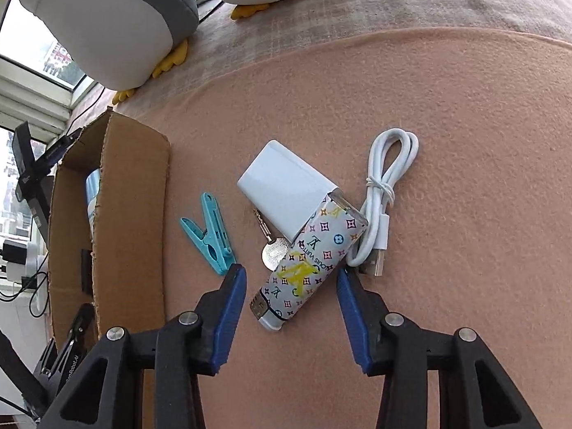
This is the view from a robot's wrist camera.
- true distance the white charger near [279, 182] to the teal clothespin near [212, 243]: 59 millimeters.
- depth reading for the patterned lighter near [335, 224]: 106 millimeters.
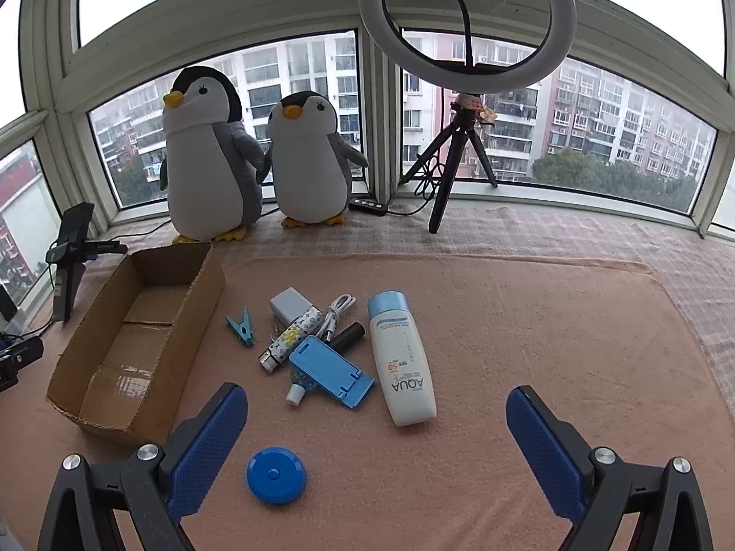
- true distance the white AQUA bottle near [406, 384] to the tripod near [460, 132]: 368 millimeters.
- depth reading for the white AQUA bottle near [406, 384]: 265 millimeters.
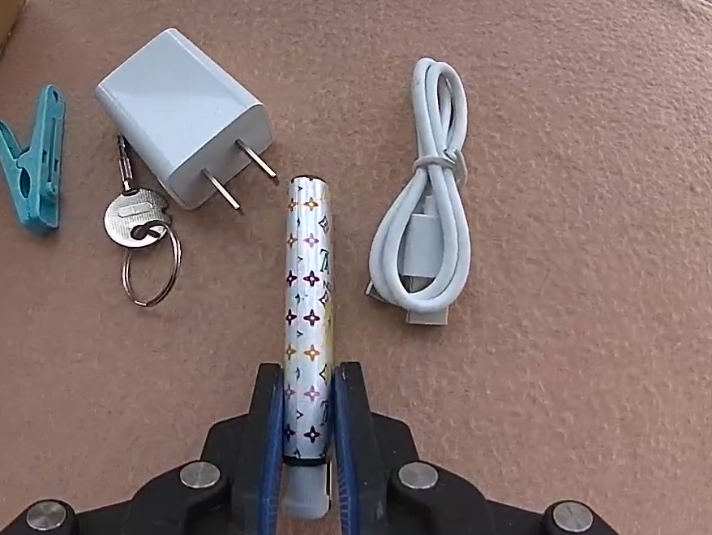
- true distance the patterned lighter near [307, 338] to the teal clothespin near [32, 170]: 107 millimeters.
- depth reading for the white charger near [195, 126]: 131 millimeters.
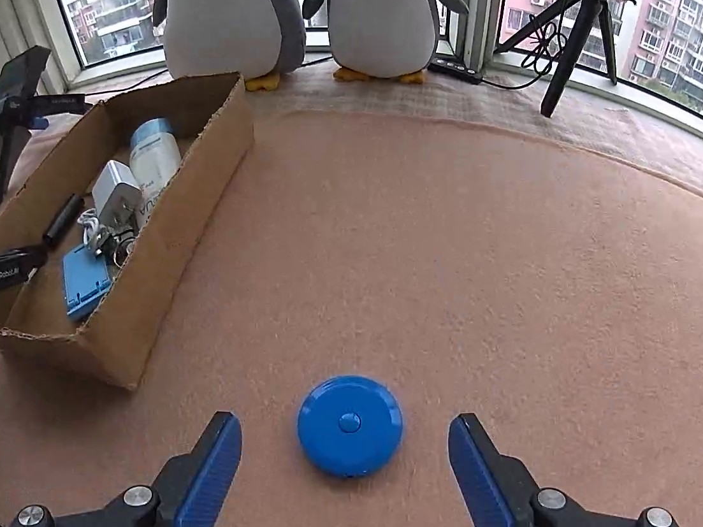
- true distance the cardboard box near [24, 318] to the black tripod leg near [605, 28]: 670 millimeters.
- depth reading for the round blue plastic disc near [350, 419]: 181 millimeters.
